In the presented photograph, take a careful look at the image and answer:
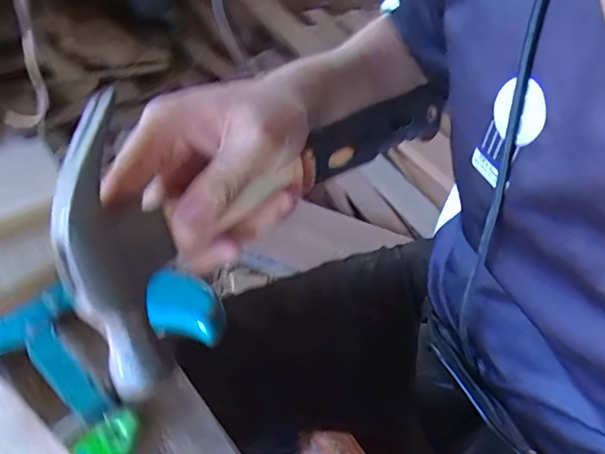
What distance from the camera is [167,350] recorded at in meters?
0.226

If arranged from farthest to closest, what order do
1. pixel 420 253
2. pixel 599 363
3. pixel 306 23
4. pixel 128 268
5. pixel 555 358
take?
1. pixel 306 23
2. pixel 420 253
3. pixel 555 358
4. pixel 599 363
5. pixel 128 268

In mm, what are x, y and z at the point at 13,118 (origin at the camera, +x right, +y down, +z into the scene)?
(-492, -185, 793)

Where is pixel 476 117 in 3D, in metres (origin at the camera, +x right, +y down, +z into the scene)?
(0.100, -0.063, 0.267)

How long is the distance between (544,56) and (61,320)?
1.021 ft

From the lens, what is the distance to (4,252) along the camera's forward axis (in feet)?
1.041

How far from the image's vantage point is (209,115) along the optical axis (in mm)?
246

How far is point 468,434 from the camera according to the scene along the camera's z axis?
392 mm

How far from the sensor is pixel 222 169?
234mm

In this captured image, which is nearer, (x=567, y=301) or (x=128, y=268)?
(x=128, y=268)

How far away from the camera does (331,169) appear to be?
311mm

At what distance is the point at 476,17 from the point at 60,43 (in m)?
1.346

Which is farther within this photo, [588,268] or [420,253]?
[420,253]

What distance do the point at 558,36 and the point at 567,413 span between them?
0.231 m

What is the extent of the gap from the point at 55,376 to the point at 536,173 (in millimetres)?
283

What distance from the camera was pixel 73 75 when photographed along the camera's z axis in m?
1.411

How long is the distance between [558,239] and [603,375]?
8.3cm

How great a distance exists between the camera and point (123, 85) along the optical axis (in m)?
1.605

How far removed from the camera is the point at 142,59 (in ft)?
5.215

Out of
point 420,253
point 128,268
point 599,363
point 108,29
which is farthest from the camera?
point 108,29

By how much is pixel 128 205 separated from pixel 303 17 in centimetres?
242.1

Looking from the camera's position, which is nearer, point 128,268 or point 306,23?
point 128,268

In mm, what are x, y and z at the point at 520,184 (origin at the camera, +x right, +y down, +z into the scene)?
(114, -22, 244)
